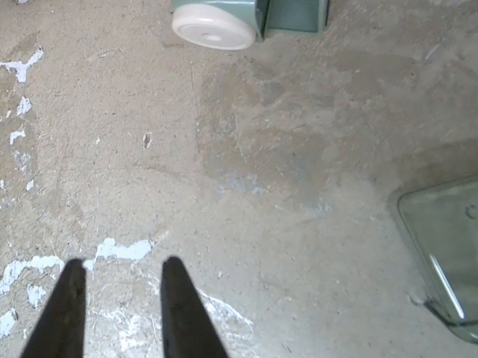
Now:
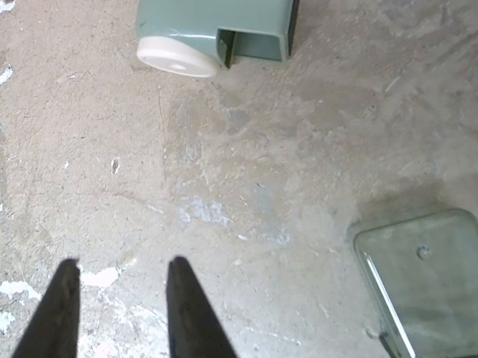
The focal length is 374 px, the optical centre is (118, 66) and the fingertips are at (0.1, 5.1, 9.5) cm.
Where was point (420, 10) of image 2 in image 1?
out of view
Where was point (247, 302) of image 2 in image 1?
[284, 272]
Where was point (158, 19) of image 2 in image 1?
out of view
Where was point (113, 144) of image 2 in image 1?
[145, 120]
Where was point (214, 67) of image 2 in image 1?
[251, 35]
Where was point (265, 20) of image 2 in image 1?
out of view
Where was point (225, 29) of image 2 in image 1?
out of view
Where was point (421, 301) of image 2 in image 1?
[469, 266]
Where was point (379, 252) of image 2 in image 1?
[423, 218]
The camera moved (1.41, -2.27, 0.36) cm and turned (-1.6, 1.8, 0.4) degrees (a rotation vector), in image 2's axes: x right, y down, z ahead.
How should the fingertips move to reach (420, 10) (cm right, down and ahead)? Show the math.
Same point in image 1: out of view, so can't triangulate
Estimated depth ≈ 20.1 cm
Right of the camera ≈ 16.3 cm
Down from the camera ≈ -2.8 cm
From the fingertips = (right, down, depth) - fingertips = (16.3, -2.8, 20.1) - (0.1, 5.1, 9.5) = (16.2, -7.9, 10.6) cm
Between the fingers? no
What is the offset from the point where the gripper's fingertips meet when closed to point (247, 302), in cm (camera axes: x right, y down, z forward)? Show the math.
Same point in image 1: (284, 272)
Lens distortion: small
Corrected for the turn = (284, 272) rotated by (1.6, -1.8, -0.4) degrees = (269, 255)
Shift in y = 255 - 302 = -47 px
Pixels from centre = 255 - 66 = 189 px
Depth = (focal length × move down - pixels from centre × move ahead) / shift = (374 × (-2.27) - 189 × 0.36) / (-47) = (-848.98 - 68.04) / (-47) = -917.02 / (-47) = 19.5 cm
Right of the camera ≈ 6.7 cm
Down from the camera ≈ 11.5 cm
From the fingertips = (right, down, depth) - fingertips = (6.7, 11.5, 19.5) - (0.1, 5.1, 9.5) = (6.6, 6.4, 10.0) cm
Between the fingers? no
